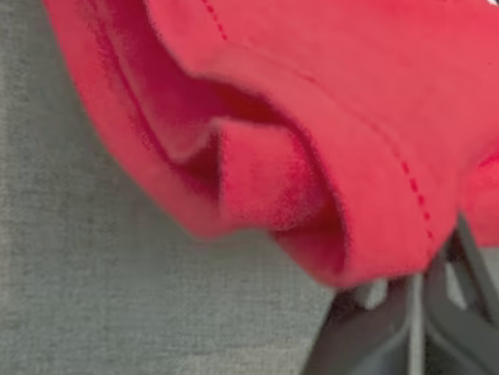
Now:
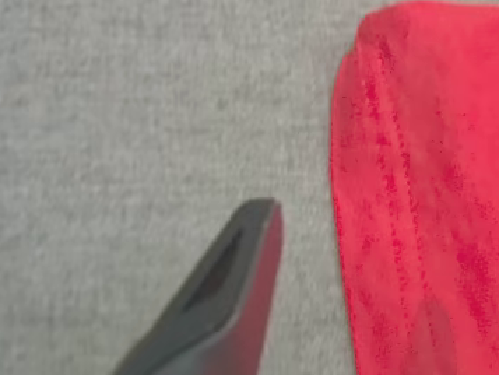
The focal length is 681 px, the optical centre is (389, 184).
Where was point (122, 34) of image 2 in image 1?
out of view
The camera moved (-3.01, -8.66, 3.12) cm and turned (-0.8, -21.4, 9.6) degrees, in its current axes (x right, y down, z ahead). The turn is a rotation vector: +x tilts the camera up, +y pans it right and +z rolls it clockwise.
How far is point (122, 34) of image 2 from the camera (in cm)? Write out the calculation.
Match in image 1: out of view, so can't triangulate
Depth by eye ≈ 15.9 cm
